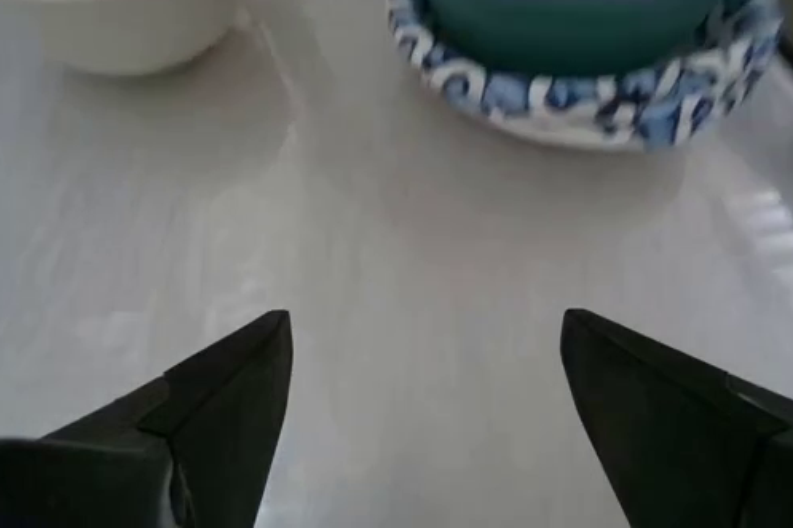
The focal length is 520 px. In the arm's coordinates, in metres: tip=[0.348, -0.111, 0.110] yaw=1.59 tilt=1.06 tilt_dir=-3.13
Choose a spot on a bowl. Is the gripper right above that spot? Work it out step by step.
Bowl: pixel (594, 15)
Spot straight below the gripper: (403, 483)
Offset right in the picture ≈ 0.076 m
Offset up in the picture ≈ 0.149 m
Picture right, in the arm's axes = (cos(yaw), sin(yaw)) = (cos(1.59), sin(1.59)) = (-0.019, 1.000)
Picture up, in the arm's axes = (-sin(yaw), cos(yaw)) = (-1.000, -0.019)
Move = offset right × picture right + offset up × picture up = 0.076 × (-0.019, 1.000) + 0.149 × (-1.000, -0.019) = (-0.150, 0.073) m
Target = tip + move = (0.348, -0.111) + (-0.150, 0.073) = (0.198, -0.038) m
Distance to move = √((-0.150)² + 0.073²) = 0.167 m
Lined up (within 0.02 m)? 0.167 ≥ 0.02, so no
